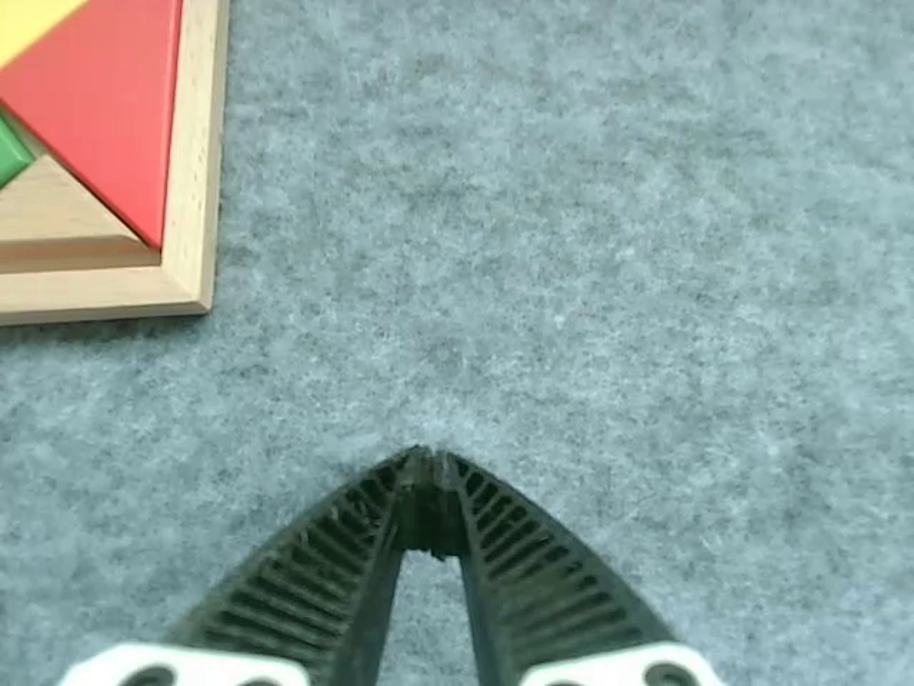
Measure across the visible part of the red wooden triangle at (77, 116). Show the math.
Physical size ≈ 4.0 cm
Edge pixels: (13, 111), (171, 124)
Size in pixels = √((171 - 13)² + (124 - 111)²) = 159 px
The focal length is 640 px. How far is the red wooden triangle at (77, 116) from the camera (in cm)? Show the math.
Depth = focal length × physical size / size in pixels = 640 × 4.0 / 159 = 16.1 cm
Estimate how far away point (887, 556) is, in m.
0.143
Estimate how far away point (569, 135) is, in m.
0.173
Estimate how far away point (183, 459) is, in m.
0.148
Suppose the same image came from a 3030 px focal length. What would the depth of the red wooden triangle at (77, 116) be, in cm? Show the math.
Depth = focal length × physical size / size in pixels = 3030 × 4.0 / 159 = 76.2 cm
